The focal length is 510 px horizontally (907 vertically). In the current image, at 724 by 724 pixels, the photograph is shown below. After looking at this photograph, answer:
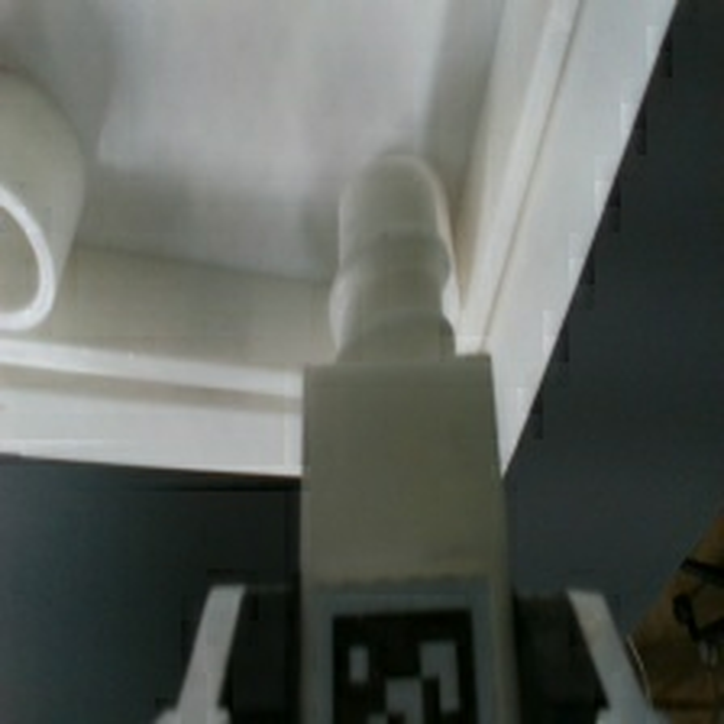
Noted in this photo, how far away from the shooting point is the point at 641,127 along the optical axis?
160mm

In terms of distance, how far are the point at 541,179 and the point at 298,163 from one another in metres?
0.068

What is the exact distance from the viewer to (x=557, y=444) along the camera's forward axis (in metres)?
0.230

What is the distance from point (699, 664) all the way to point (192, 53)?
2.113m

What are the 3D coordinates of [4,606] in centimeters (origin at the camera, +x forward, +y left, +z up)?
(26.6, 18.9, -7.3)

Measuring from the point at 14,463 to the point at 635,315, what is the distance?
0.835ft

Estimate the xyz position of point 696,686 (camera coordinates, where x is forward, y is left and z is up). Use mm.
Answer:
(1836, -1185, -669)

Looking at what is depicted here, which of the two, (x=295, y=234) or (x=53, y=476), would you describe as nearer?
(x=295, y=234)

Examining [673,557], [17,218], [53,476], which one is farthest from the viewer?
[673,557]

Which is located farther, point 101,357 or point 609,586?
point 609,586

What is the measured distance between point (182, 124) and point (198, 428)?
0.193 feet

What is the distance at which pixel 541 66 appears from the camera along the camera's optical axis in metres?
0.124

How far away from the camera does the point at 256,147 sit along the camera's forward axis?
0.146 metres

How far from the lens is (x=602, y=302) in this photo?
0.193m

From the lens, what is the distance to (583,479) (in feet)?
0.801

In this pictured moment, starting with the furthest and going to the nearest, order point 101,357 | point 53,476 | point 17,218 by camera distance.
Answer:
point 53,476 → point 101,357 → point 17,218

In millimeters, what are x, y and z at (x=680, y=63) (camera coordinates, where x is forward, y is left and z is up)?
(151, -93, 49)

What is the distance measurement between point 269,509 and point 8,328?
0.121m

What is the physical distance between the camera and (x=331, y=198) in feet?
0.506

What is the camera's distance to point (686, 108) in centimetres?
15.8

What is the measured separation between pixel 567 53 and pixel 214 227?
10.3 centimetres

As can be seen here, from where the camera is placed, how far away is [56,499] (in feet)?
0.749

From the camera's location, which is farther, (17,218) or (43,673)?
(43,673)
